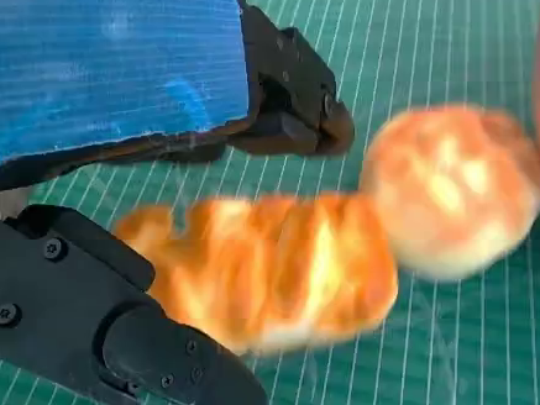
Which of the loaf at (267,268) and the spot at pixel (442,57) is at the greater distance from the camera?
the spot at pixel (442,57)
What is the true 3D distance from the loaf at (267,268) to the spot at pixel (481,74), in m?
0.185 metres
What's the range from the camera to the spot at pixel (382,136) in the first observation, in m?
0.205 metres
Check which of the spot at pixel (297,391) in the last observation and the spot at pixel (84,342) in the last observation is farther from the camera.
the spot at pixel (297,391) in the last observation
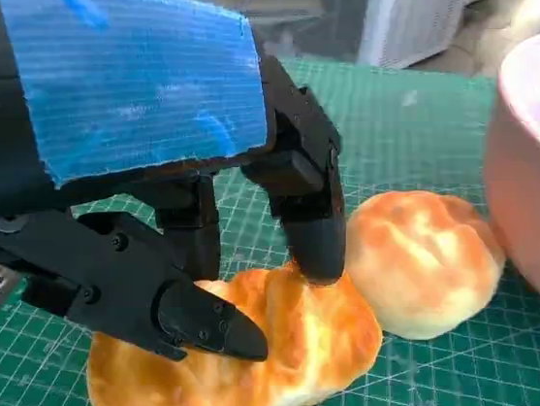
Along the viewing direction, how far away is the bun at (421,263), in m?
0.171 metres
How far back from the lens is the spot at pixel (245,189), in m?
0.271 metres
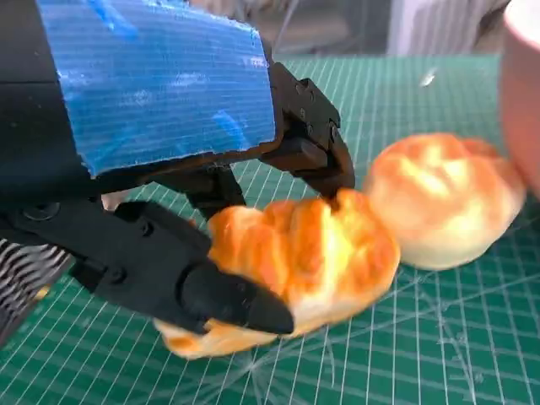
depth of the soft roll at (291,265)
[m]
0.127 metres
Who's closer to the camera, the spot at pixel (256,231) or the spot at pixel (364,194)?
the spot at pixel (256,231)
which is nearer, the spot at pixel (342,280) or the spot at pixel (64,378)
the spot at pixel (342,280)
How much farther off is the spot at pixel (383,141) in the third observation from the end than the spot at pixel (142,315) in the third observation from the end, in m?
0.115 metres
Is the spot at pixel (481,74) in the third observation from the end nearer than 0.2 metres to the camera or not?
no
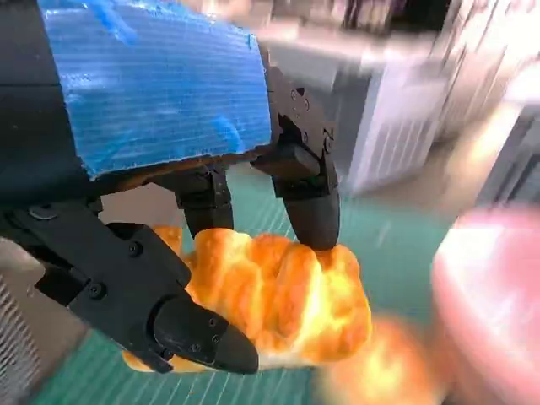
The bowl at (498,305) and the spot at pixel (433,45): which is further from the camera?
the spot at pixel (433,45)
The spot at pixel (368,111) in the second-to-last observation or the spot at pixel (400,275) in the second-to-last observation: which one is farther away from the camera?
the spot at pixel (368,111) in the second-to-last observation
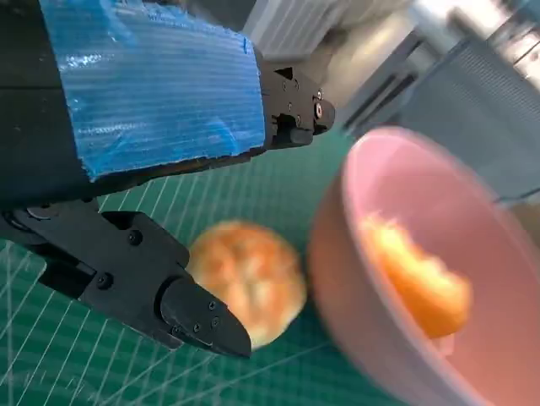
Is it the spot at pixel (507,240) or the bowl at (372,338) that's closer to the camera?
the bowl at (372,338)
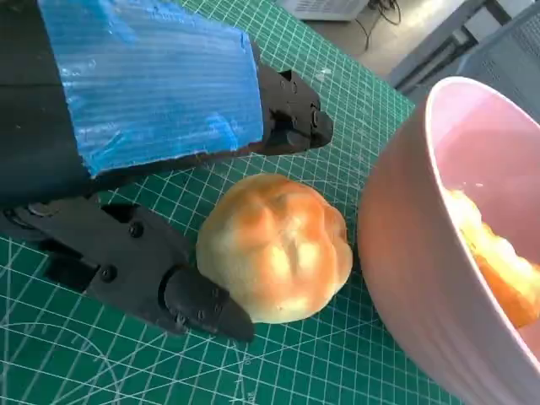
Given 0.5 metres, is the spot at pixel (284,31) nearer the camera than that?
yes
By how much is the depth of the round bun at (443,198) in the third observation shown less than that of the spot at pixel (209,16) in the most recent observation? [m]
0.106 metres
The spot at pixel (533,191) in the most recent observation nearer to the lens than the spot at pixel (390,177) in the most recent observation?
no
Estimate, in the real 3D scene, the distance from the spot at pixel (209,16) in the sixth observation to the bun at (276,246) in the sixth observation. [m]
0.201 metres
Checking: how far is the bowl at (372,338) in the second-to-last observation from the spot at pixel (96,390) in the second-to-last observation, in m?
0.131 metres
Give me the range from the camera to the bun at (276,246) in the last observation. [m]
0.135 metres
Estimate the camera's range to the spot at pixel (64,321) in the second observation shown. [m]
0.208 metres
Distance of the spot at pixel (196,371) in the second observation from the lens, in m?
0.123 metres
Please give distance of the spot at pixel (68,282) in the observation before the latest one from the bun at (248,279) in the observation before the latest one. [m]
0.104 metres
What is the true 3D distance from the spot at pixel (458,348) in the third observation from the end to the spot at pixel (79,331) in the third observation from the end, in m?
0.276 metres
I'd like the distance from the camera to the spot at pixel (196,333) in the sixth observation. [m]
0.148 metres
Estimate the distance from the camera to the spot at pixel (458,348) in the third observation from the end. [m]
0.203 metres
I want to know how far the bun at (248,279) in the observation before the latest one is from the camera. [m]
0.170 metres
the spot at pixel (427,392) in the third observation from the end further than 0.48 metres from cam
no
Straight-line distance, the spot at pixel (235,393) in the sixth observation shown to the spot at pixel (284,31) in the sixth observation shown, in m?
0.280 metres
